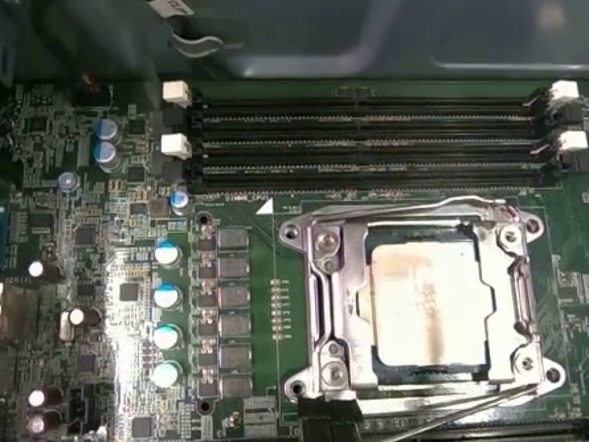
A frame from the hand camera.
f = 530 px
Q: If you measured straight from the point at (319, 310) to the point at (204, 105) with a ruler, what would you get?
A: 3.5 inches
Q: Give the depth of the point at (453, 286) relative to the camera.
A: 7.5 inches
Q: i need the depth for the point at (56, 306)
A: 7.4 inches
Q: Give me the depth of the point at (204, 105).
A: 8.0 inches
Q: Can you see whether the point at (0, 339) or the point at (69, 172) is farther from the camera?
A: the point at (69, 172)
